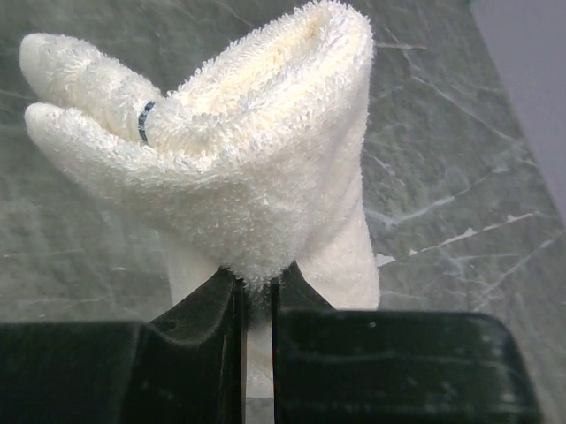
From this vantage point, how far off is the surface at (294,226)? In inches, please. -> 4.2 in
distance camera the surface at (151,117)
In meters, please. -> 0.093 m
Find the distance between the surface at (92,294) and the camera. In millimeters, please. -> 239 mm
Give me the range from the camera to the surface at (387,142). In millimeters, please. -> 381 mm
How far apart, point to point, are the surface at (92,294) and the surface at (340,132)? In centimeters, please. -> 20.4 cm
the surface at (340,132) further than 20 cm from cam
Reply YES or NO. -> NO
